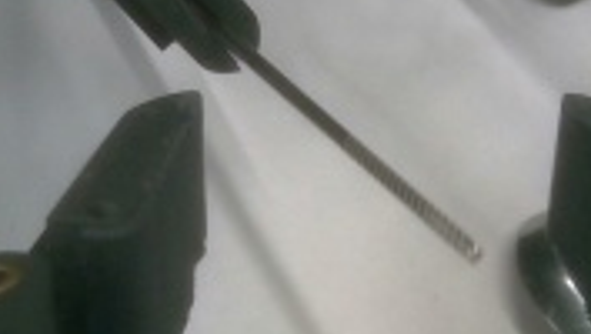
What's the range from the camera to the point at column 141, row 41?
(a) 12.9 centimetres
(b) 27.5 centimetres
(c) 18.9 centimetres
(b)
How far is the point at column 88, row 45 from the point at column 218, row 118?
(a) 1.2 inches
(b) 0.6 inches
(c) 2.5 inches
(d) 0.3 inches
(c)
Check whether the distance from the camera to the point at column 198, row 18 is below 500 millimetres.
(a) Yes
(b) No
(a)
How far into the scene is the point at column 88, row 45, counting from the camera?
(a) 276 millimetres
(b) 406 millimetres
(a)
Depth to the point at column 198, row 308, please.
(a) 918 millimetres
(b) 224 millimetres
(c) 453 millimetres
(b)
